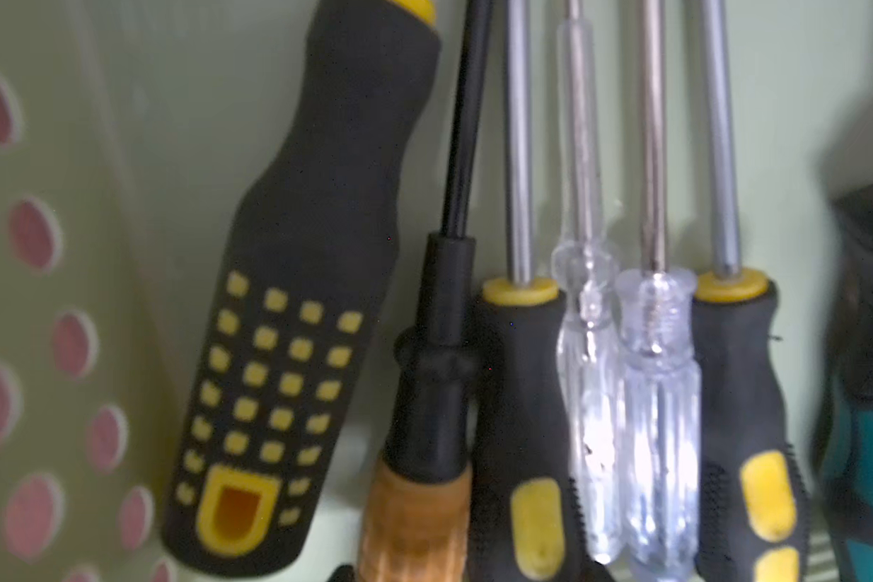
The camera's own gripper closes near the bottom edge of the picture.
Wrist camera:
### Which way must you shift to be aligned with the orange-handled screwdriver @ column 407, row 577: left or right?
left

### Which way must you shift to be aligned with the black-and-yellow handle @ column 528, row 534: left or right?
right

